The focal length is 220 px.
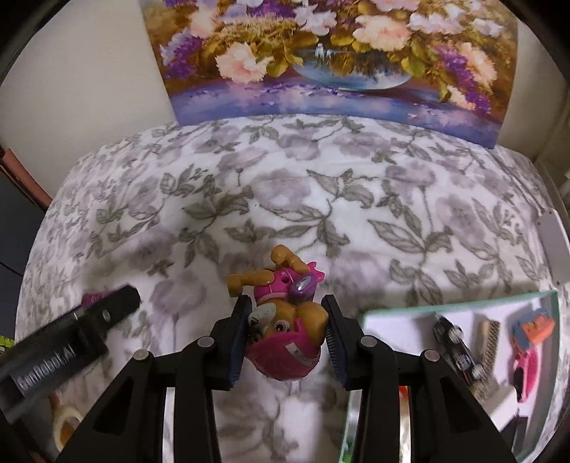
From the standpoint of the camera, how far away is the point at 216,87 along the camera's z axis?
0.27m

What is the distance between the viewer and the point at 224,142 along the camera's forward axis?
28.1 centimetres

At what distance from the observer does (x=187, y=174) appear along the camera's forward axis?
0.26 m

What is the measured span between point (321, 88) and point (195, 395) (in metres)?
0.34

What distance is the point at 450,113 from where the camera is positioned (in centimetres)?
21.5

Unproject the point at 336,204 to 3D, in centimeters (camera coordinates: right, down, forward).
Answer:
(5.2, -3.9, 21.0)

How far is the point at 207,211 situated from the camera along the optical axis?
0.714ft

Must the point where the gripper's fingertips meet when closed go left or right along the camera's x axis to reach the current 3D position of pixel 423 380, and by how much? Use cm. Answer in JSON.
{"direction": "right", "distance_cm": 4.7}

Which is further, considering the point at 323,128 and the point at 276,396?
the point at 323,128

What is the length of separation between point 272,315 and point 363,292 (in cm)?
10.4

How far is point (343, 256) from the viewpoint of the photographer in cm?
18.4

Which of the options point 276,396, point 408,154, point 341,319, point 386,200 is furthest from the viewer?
point 408,154

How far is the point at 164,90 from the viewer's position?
306 mm

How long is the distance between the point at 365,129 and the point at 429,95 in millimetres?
122

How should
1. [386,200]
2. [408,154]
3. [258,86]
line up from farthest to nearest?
1. [258,86]
2. [408,154]
3. [386,200]

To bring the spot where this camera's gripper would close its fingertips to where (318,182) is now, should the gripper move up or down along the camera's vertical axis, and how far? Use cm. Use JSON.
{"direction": "up", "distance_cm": 9.8}

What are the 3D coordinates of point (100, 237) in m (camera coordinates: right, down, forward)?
(-0.277, -0.011, 0.245)

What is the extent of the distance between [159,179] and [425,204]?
34.7 centimetres

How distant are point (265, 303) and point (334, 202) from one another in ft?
0.47

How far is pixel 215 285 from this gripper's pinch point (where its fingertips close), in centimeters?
8.9

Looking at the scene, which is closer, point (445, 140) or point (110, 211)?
point (445, 140)

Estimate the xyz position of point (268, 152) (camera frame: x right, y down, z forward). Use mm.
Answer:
(-19, -115, 257)

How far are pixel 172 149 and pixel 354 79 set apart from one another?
298 millimetres

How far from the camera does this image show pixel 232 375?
66mm

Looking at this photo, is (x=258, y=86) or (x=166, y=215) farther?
(x=258, y=86)

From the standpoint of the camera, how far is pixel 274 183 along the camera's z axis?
217 mm

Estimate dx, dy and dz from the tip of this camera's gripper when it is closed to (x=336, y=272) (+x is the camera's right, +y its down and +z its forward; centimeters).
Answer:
(4.3, -1.3, 5.1)
